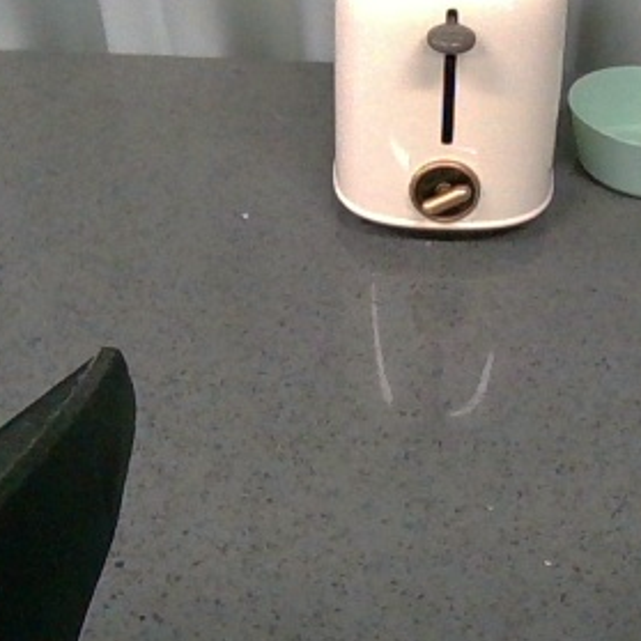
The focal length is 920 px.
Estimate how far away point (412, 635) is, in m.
0.334
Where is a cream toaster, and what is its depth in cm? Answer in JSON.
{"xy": [451, 31], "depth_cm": 45.3}
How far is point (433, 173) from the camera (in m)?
0.508
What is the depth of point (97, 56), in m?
0.786
